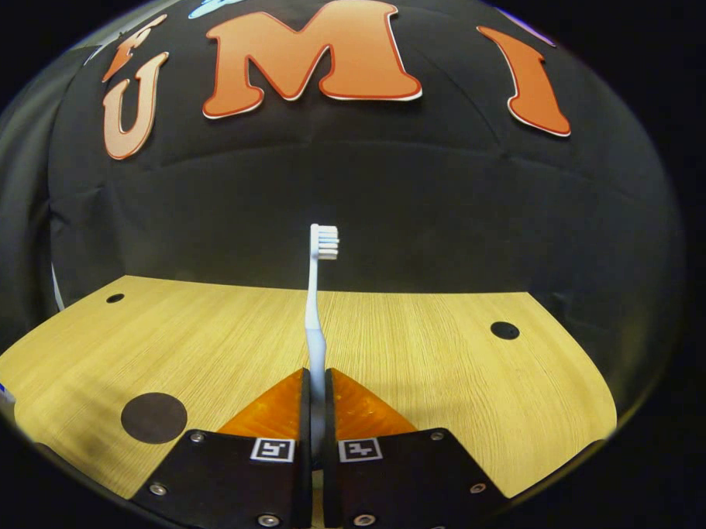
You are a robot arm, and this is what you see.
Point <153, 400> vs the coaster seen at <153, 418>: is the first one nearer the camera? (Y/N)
N
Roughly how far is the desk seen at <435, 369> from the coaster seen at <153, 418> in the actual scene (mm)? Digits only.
314
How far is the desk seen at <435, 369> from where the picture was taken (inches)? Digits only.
9.7
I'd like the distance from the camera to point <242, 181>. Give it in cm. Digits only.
37.6
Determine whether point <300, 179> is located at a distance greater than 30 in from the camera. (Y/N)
N
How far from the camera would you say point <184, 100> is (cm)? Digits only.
28.6
